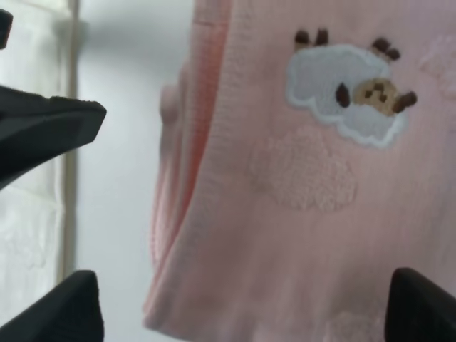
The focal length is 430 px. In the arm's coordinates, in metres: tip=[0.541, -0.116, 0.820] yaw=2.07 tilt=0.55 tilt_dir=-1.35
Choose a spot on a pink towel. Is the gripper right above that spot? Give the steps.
Pink towel: pixel (309, 169)
Where the gripper would land: (288, 235)
Offset right in the image: about 0.005 m
Offset up in the image: about 0.024 m
Image right, in the arm's axes = (cos(yaw), sin(yaw)) = (cos(2.07), sin(2.07)) = (-0.479, 0.878)
Image up, in the arm's axes = (-sin(yaw), cos(yaw)) = (-0.878, -0.479)
Move = offset right * image right + offset up * image up = 0.005 * (-0.479, 0.878) + 0.024 * (-0.878, -0.479) = (-0.023, -0.007) m
Target = tip + move = (0.541, -0.116) + (-0.023, -0.007) = (0.518, -0.123) m
Length of the move = sqrt((-0.023)^2 + (-0.007)^2) = 0.024 m
Lined up (within 0.02 m)? 0.024 >= 0.02, so no
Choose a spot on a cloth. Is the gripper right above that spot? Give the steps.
Cloth: pixel (35, 60)
Where the gripper would land: (288, 235)
Offset right in the image: about -0.172 m
Offset up in the image: about 0.056 m
Image right, in the arm's axes = (cos(yaw), sin(yaw)) = (cos(2.07), sin(2.07)) = (-0.479, 0.878)
Image up, in the arm's axes = (-sin(yaw), cos(yaw)) = (-0.878, -0.479)
Move = offset right * image right + offset up * image up = -0.172 * (-0.479, 0.878) + 0.056 * (-0.878, -0.479) = (0.033, -0.178) m
Target = tip + move = (0.541, -0.116) + (0.033, -0.178) = (0.574, -0.294) m
Length of the move = sqrt(0.033^2 + (-0.178)^2) = 0.181 m
Lined up (within 0.02 m)? 0.181 >= 0.02, so no
